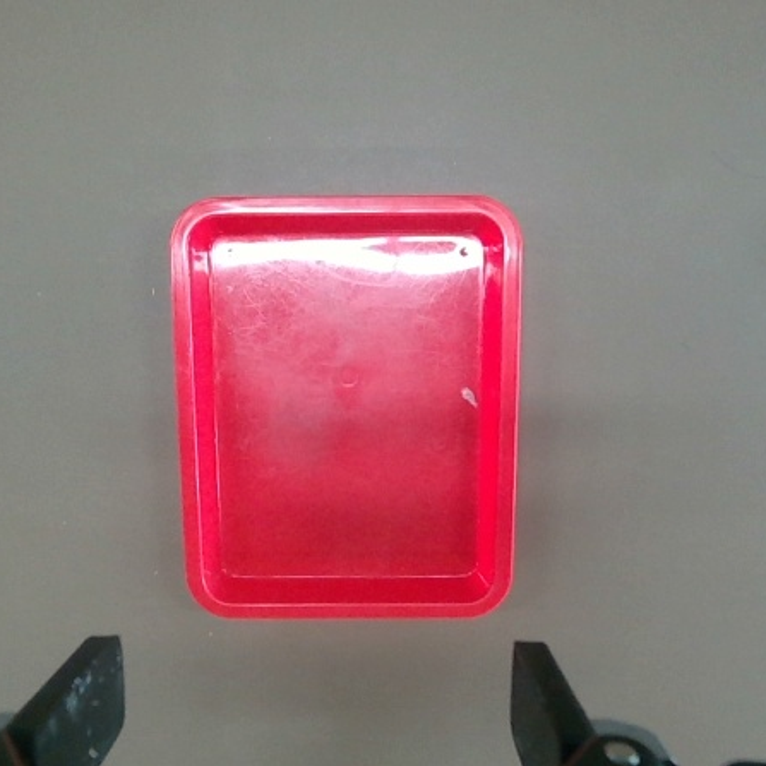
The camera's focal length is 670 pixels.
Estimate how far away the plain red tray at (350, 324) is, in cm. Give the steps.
Physical size ≈ 33.1 cm
Edges: (346, 197), (346, 616)
Apparent size = 616 - 197 = 419 px
Depth = focal length × physical size / apparent size = 670 × 33.1 / 419 = 52.9 cm
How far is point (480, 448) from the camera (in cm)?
54.8
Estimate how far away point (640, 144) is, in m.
0.513
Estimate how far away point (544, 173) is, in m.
0.517
